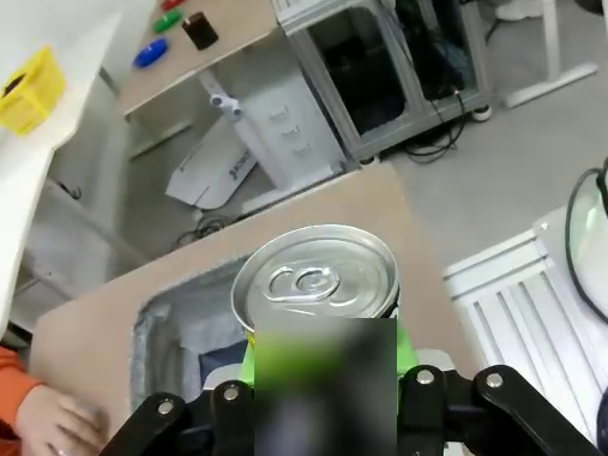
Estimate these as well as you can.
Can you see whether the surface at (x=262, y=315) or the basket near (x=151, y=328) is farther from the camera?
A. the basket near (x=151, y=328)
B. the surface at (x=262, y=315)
A
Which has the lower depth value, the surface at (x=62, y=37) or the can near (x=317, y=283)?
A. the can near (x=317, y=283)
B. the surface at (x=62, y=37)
A
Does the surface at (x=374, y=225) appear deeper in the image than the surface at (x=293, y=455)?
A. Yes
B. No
A
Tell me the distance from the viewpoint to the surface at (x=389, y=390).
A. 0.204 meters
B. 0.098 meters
B
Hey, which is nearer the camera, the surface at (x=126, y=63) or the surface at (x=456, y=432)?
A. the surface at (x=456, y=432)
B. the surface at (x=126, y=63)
A
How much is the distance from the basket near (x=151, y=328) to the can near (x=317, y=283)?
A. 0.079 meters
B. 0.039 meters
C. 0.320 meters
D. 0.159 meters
C
